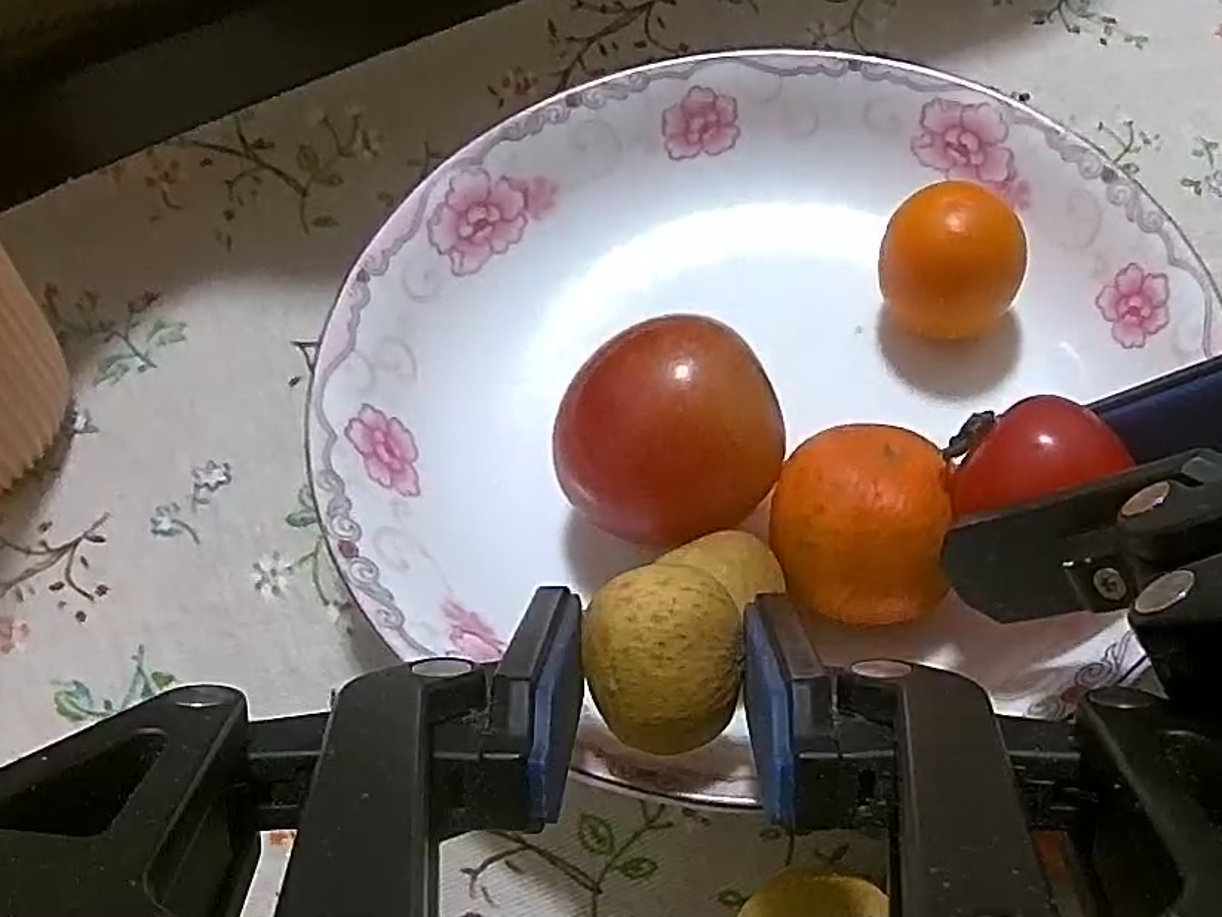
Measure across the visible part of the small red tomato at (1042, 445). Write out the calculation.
Real size: about 2.7 cm
Endpoints: (953, 474), (1109, 425)
Size in pixels = sqrt((1109 - 953)^2 + (474 - 425)^2) = 164 px
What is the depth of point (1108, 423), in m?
0.173
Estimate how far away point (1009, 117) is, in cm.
24.3
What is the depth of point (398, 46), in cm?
28.9
